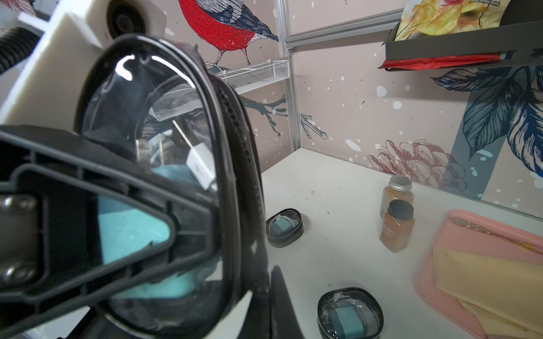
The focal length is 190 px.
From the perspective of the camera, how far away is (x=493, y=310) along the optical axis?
30.2 cm

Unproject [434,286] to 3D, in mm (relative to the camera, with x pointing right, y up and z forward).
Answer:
(306, -206, 353)

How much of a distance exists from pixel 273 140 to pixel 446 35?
0.61m

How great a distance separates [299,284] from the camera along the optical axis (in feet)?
1.31

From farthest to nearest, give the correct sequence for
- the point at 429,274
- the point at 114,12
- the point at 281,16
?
the point at 281,16 → the point at 429,274 → the point at 114,12

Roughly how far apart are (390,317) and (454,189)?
0.43m

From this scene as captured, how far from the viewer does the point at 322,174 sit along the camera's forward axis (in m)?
0.70

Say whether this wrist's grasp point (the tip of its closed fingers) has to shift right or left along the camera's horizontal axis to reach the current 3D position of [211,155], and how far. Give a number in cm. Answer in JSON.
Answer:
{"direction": "left", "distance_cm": 2.1}

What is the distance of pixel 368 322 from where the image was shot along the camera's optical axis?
0.995ft

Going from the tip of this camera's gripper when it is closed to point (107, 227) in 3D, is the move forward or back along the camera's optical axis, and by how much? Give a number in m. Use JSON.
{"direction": "back", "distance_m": 0.021}

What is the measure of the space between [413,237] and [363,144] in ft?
1.16

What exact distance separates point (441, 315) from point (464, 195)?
376 mm

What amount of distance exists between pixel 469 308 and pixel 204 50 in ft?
2.63

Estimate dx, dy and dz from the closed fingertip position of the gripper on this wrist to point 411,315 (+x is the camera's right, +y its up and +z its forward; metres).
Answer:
(0.244, -0.188, 0.232)

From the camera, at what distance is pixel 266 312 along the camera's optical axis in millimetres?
67

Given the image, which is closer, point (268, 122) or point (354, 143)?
point (354, 143)

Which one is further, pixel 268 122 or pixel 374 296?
pixel 268 122

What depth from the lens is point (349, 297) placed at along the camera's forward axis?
0.34m

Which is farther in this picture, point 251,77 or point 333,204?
point 251,77

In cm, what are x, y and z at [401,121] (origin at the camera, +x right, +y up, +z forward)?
(40.6, 13.3, 58.5)

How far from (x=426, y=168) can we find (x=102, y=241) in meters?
0.75

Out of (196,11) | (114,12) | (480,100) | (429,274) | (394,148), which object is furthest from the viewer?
(394,148)

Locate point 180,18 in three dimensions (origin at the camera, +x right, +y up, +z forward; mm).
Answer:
(-241, 375, 513)

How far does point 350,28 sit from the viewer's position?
0.55 meters

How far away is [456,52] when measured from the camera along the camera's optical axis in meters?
0.33

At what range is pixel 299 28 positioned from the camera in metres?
0.69

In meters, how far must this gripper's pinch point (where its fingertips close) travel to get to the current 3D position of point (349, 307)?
0.32
